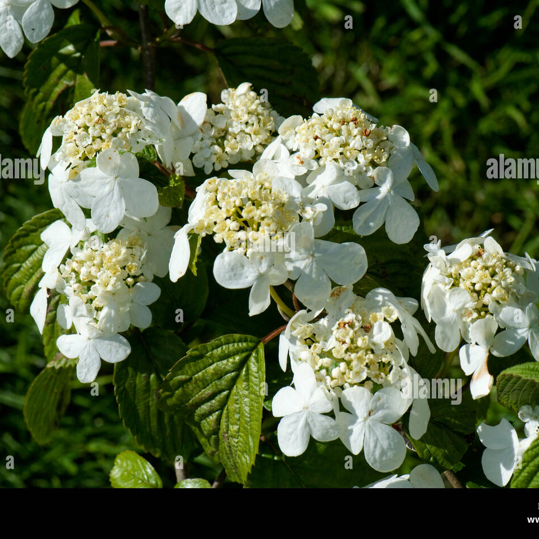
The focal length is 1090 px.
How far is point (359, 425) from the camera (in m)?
0.436
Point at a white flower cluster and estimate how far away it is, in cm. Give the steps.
Location: (266, 238)
Opposite edges: (191, 205), (360, 278)
Size in pixels = sqrt((360 - 191)^2 + (278 - 205)^2) = 184 px
Real size ≈ 7.3 cm
Depth = focal length * real size / size in pixels = 1090 * 7.3 / 184 = 43.2 cm
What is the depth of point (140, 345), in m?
0.513
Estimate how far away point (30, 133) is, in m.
0.574
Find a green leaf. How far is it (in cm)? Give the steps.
Location: (221, 397)
Opposite edges: (213, 340), (237, 481)
Size in pixels = sqrt((237 - 213)^2 + (481 - 340)^2) = 143 px
Real size ≈ 6.2 cm
Depth = focal length * real size / size in pixels = 1090 * 6.2 / 143 = 47.3 cm
